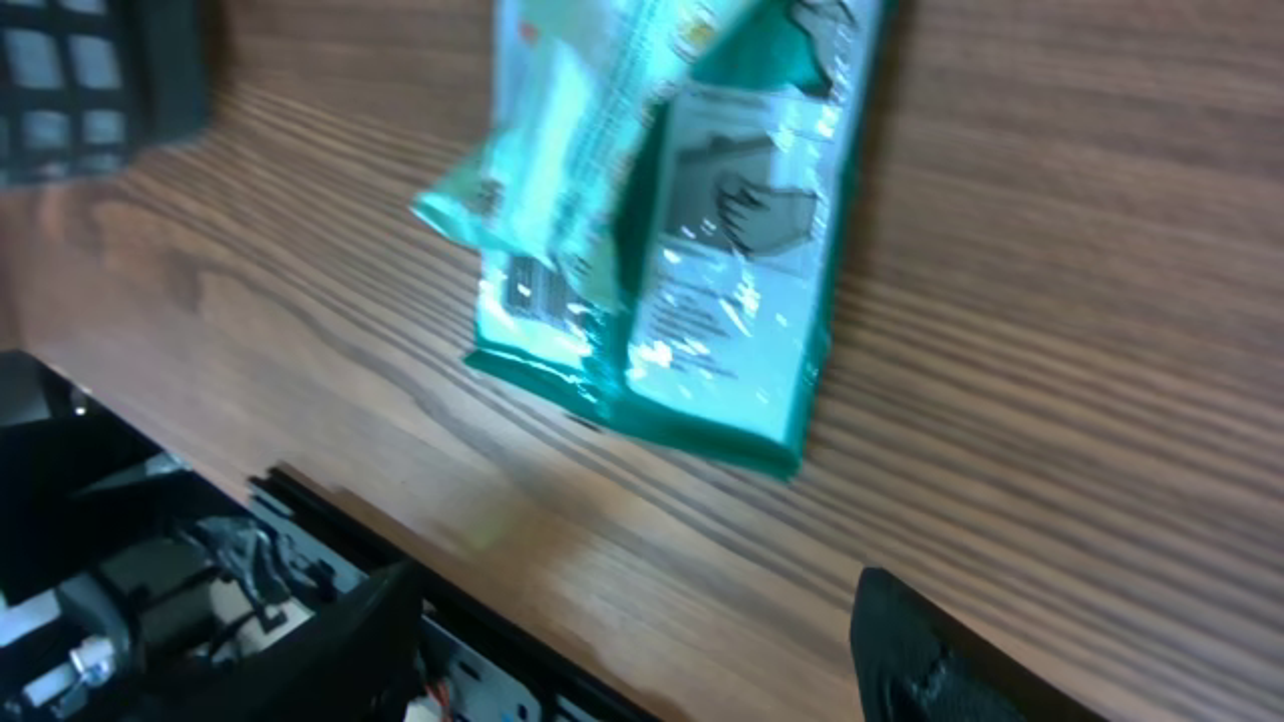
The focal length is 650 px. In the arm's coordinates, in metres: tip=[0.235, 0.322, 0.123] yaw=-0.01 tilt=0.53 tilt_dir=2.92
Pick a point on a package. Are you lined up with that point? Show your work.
Package: at (685, 362)
Spot straight below the gripper: (850, 355)
Gap right in the image ≈ -0.052 m
Gap up in the image ≈ -0.008 m
Image right, in the arm's axes = (cos(yaw), sin(yaw)) = (cos(-0.01), sin(-0.01)) = (1.000, -0.010)
Image up, in the arm's axes = (-sin(yaw), cos(yaw)) = (0.010, 1.000)
Move = gap right × image right + gap up × image up = -0.052 × (1.000, -0.010) + (-0.008) × (0.010, 1.000) = (-0.052, -0.007) m
Target = tip + move = (0.235, 0.322) + (-0.052, -0.007) = (0.183, 0.315) m
Length of the move = √((-0.052)² + (-0.007)²) = 0.052 m
Lined up (within 0.02 m)? 0.052 ≥ 0.02, so no
